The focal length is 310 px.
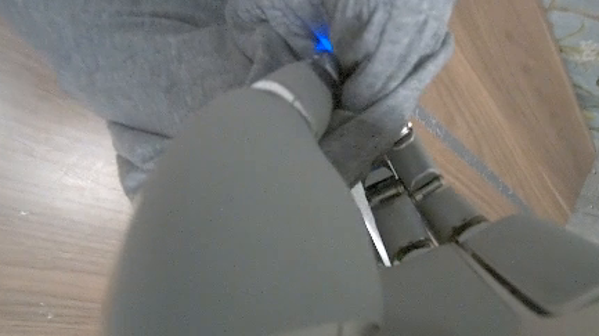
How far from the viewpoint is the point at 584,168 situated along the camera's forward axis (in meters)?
0.726

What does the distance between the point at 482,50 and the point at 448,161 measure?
0.149 m

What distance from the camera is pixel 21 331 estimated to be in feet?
0.759

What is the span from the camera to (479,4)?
0.399m

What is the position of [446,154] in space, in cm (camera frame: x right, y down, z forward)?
(21.4, -1.8, 42.5)

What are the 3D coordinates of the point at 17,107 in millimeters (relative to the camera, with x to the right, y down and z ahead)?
(-162, -31, 207)

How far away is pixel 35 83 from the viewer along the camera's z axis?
209 mm

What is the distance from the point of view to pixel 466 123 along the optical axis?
0.437 metres

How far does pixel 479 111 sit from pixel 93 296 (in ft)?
1.642

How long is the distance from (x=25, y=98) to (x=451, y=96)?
1.386 feet

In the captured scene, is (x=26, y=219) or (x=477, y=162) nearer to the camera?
(x=26, y=219)

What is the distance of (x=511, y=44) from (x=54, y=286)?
59.9 cm

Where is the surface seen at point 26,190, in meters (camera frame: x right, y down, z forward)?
(-0.168, 0.014, 0.216)

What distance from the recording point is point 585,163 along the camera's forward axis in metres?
0.724

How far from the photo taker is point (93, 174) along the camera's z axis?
0.230 meters

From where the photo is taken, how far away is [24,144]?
0.694ft

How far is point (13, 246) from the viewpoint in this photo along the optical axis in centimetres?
22.1

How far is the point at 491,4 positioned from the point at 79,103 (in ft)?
1.565

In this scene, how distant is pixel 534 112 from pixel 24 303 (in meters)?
0.717
